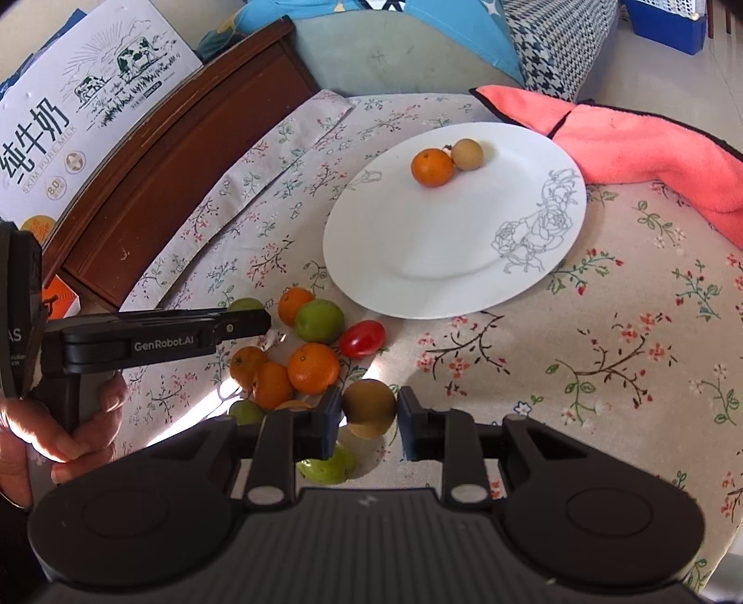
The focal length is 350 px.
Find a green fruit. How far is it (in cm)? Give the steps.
Location: (321, 321)
Edge pixels: (295, 318), (344, 323)
Span in the image = √((344 − 295)² + (323 − 318)²) = 49 px
Actual span ≈ 3.2 cm
Depth = focal length × actual span ÷ span in the image = 350 × 3.2 ÷ 49 = 22.9 cm
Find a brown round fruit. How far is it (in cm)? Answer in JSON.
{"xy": [468, 156], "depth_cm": 24.3}
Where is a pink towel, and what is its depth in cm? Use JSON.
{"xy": [615, 145], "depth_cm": 17.6}
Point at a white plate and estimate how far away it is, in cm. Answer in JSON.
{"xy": [408, 250], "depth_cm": 24.4}
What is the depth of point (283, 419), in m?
0.089
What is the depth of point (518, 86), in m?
0.317
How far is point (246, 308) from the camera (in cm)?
23.7
